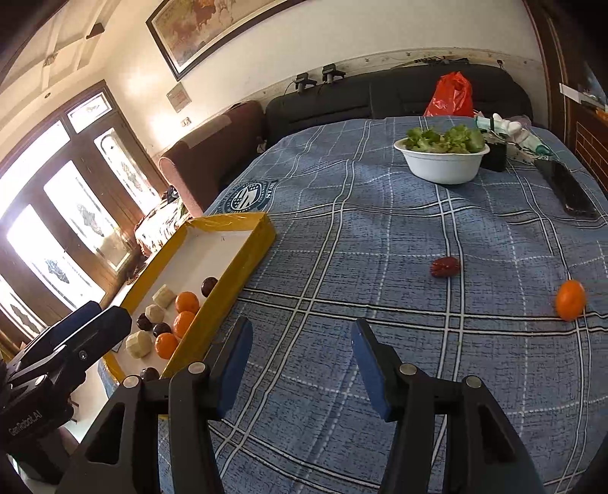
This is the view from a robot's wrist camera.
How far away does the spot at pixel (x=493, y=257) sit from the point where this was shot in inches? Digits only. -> 7.4
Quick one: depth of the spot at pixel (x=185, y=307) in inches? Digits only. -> 11.0
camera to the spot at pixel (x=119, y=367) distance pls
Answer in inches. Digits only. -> 10.5
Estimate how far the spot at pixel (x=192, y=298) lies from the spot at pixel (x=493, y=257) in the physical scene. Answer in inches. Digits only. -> 14.6
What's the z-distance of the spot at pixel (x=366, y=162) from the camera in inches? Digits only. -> 15.7
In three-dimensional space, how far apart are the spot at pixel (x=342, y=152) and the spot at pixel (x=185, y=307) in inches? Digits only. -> 17.7
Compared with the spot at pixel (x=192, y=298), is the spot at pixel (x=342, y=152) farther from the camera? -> Yes.
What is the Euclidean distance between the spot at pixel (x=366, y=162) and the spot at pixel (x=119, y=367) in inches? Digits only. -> 22.3
